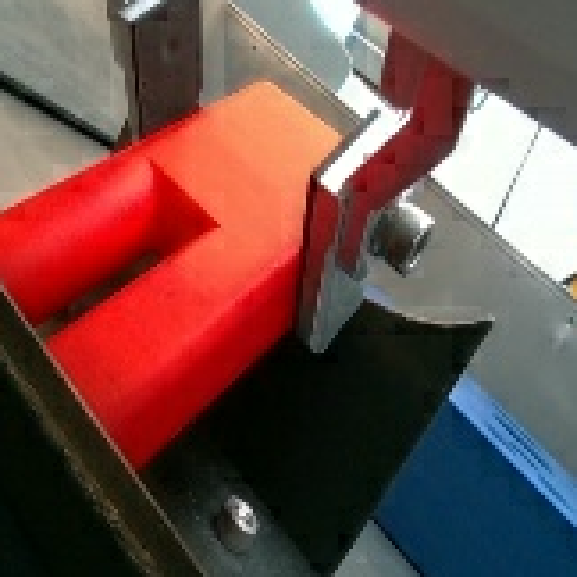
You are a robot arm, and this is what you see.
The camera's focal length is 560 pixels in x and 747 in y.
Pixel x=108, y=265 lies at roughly twelve centimetres from the camera.
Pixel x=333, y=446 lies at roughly fifteen centimetres from the camera.
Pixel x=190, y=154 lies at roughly thirteen centimetres from the camera.
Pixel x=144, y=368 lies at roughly ten centimetres from the camera.
